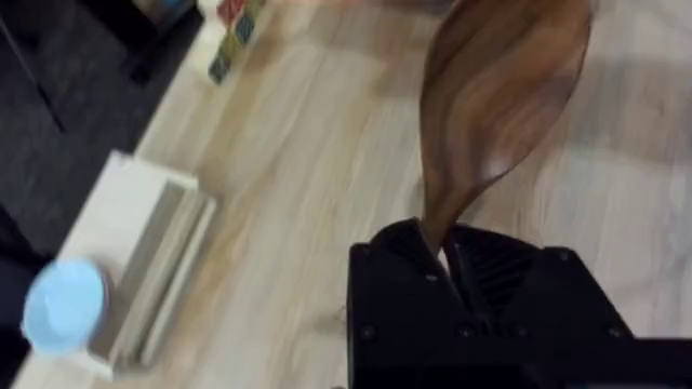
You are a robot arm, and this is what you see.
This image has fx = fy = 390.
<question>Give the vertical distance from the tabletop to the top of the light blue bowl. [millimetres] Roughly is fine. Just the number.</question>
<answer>70</answer>
